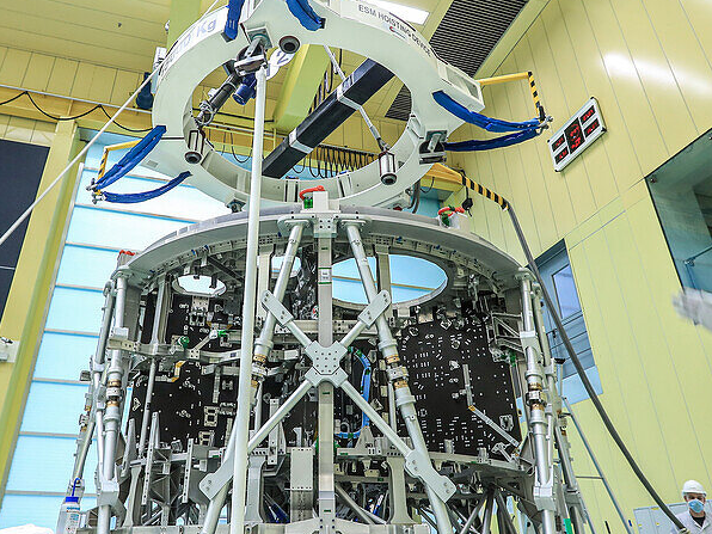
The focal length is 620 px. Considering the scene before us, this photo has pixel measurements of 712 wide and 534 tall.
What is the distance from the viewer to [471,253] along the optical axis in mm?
4650

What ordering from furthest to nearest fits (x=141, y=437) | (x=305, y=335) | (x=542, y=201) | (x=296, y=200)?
1. (x=542, y=201)
2. (x=296, y=200)
3. (x=141, y=437)
4. (x=305, y=335)

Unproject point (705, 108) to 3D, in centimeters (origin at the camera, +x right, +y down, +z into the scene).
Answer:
(397, -184, 744)

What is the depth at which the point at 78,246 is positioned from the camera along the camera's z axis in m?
9.49

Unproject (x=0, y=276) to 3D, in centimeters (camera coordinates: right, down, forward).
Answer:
(-532, 14, 886)

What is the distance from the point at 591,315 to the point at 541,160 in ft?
9.25

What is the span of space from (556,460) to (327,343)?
211 cm

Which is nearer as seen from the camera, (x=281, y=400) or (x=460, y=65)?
(x=281, y=400)

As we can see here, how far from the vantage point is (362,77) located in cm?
444

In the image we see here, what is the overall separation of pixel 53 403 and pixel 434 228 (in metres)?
6.85

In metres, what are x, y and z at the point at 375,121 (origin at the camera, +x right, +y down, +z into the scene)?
(0.38, -3.11, 13.14)

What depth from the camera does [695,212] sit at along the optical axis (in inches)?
299

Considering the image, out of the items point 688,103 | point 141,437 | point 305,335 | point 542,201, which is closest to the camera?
point 305,335

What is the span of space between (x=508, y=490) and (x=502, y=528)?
38 centimetres

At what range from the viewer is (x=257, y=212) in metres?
1.49

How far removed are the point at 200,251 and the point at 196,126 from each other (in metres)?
0.99

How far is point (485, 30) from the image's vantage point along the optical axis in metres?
11.1

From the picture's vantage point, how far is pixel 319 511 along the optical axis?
11.4 ft

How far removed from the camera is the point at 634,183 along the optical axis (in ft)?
27.3

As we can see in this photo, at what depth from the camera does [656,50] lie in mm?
8268

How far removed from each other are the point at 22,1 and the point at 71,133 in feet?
7.78

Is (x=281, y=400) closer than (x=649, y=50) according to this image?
Yes

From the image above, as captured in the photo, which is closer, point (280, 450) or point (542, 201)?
point (280, 450)
